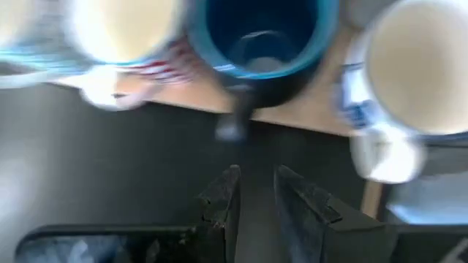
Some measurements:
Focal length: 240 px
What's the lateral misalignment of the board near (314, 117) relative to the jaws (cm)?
right: 6.8 cm
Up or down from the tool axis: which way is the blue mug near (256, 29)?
up
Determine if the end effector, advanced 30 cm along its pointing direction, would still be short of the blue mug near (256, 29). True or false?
false
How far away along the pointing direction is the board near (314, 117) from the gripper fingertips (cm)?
13.3 cm
